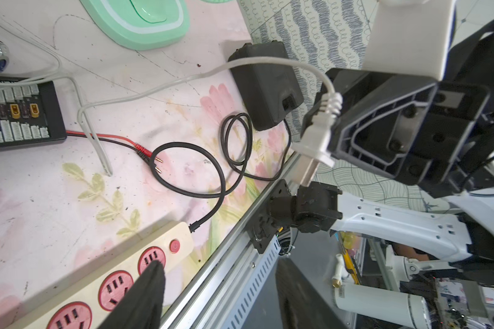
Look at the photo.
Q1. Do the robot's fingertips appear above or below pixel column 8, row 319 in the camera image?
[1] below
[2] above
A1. 2

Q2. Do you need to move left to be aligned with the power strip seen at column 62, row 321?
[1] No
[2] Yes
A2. 2

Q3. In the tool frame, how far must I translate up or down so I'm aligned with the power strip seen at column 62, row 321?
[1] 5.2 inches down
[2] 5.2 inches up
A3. 1

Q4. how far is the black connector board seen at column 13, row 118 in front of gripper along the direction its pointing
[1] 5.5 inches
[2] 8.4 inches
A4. 1

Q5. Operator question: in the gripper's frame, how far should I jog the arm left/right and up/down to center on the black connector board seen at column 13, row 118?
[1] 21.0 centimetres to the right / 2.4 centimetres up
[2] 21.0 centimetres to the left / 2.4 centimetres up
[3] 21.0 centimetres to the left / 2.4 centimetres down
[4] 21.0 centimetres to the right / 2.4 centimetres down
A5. 2

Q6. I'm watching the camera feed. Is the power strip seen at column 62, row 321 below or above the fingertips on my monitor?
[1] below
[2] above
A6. 1

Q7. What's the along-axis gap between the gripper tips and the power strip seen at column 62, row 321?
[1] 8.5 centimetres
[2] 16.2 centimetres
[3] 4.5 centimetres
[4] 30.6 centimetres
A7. 3

